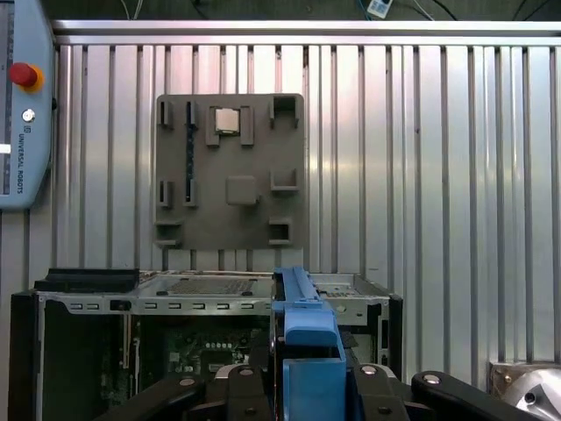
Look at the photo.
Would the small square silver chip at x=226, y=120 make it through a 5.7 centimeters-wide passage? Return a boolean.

true

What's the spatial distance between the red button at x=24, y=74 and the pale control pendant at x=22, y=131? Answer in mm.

Around 72 millimeters, point to point.

